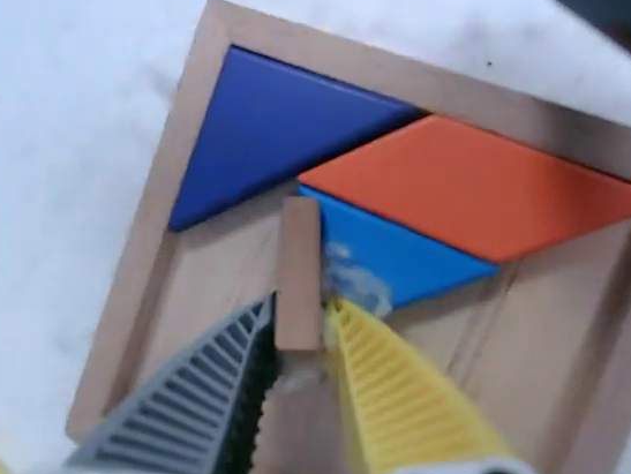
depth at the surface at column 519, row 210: 0.108 m.
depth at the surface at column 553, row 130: 0.107 m.
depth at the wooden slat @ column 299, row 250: 0.111 m.
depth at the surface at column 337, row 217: 0.118 m.
